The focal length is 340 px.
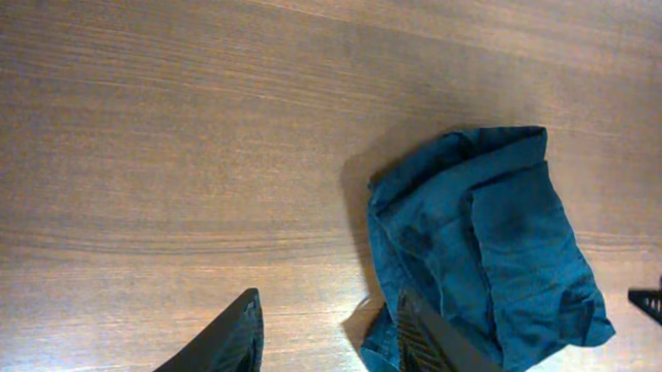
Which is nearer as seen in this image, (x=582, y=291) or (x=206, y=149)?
(x=206, y=149)

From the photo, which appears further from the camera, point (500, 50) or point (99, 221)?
point (500, 50)

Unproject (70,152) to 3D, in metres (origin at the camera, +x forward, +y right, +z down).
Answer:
(0.307, -0.243, -0.032)

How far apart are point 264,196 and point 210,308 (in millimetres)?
127

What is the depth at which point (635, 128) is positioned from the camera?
52.4cm

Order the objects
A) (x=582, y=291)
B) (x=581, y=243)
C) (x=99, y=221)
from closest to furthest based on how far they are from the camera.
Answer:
(x=99, y=221) → (x=582, y=291) → (x=581, y=243)

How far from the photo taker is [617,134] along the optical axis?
0.51m

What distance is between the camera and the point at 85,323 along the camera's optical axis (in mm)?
311

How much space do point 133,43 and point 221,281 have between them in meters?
0.25

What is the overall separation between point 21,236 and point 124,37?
0.671ft

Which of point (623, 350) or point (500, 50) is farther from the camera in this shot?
point (623, 350)

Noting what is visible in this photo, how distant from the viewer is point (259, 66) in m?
0.36

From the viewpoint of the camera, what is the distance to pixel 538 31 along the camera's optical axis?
18.37 inches

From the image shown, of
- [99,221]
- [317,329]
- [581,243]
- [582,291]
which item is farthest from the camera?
[581,243]

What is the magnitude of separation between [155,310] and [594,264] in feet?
1.94

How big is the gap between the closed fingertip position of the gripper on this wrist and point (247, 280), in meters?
0.28

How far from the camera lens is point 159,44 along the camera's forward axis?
12.96 inches

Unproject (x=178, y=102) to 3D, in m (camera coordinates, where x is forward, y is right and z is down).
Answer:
(0.334, -0.154, -0.084)

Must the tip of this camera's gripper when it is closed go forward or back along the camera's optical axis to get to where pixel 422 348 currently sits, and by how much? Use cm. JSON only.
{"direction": "back", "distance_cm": 2.4}

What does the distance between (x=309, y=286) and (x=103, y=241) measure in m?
0.21

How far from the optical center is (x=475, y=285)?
0.41 m

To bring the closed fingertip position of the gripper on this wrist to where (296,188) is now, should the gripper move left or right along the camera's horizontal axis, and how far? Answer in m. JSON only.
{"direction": "left", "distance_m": 0.039}

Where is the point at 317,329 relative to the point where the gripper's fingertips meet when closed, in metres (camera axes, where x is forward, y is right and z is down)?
(0.281, -0.017, 0.126)

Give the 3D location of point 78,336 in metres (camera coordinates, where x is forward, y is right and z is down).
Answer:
(0.309, -0.237, 0.140)

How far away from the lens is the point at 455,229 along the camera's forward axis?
40.6 cm

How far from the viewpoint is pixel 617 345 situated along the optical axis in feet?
1.69

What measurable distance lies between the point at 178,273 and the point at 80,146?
0.15m
